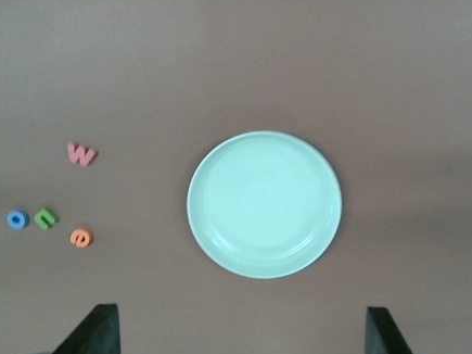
width (the blue plate)	0.20 m
the blue plate observed depth	0.56 m
